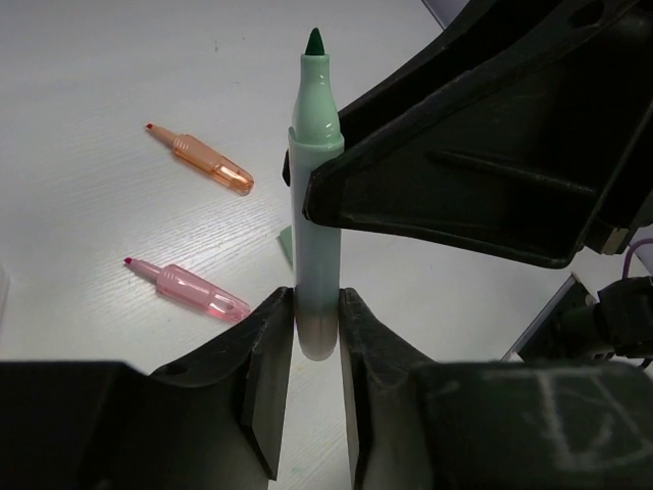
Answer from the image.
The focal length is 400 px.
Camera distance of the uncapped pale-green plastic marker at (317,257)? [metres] Around 0.122 metres
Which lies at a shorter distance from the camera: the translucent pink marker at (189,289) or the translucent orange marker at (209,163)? The translucent pink marker
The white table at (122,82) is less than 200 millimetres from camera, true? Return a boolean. False
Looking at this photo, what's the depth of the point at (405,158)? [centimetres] Around 10.3 centimetres
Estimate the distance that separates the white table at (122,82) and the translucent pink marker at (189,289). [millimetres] Around 233 millimetres
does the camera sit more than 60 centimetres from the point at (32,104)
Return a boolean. False
